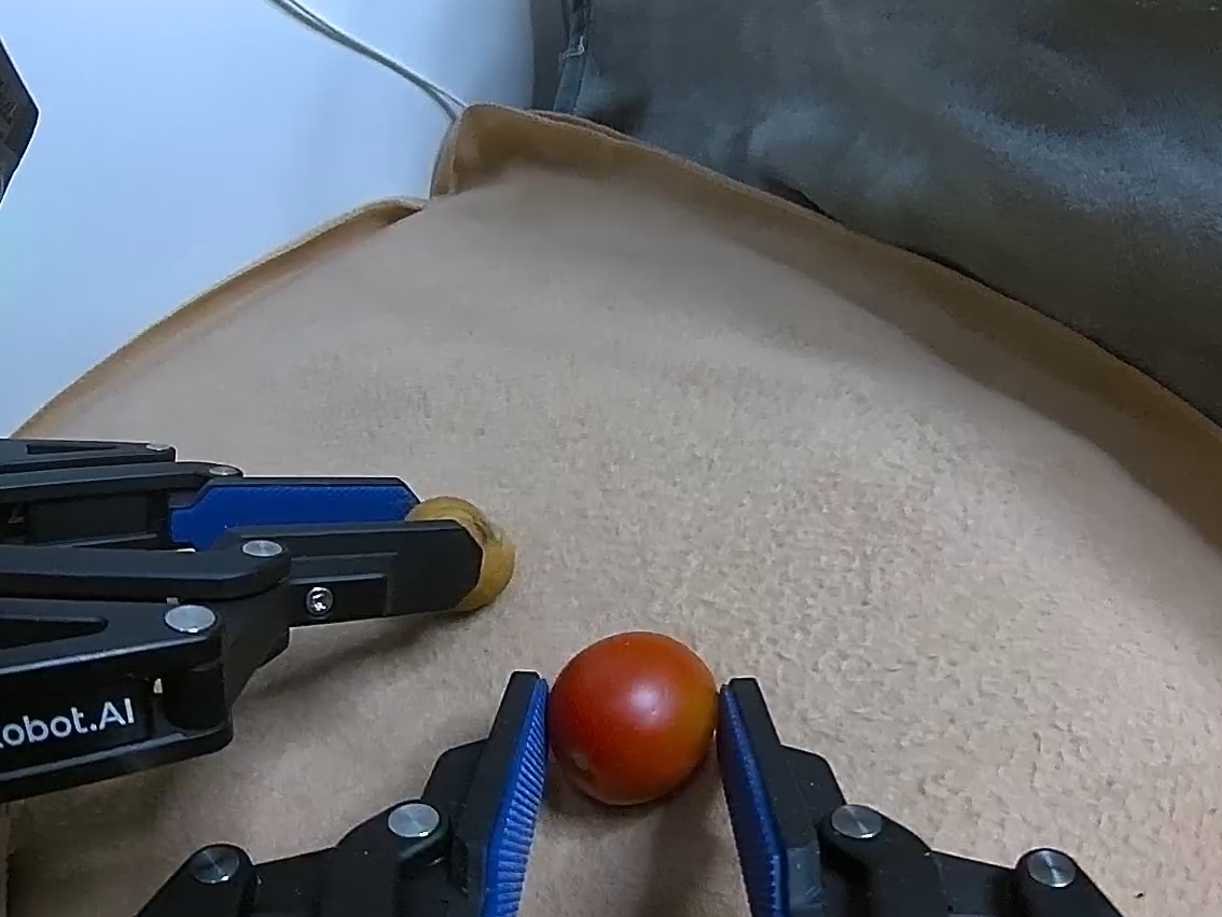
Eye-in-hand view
In reality, the red cherry tomato is 3.1 cm wide.
